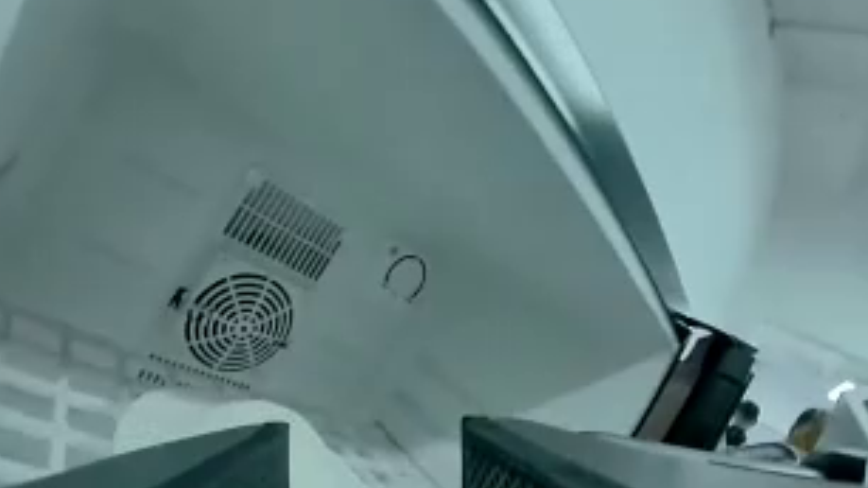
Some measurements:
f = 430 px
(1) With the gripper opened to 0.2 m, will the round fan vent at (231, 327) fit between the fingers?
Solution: yes
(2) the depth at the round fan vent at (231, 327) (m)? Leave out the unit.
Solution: 0.288
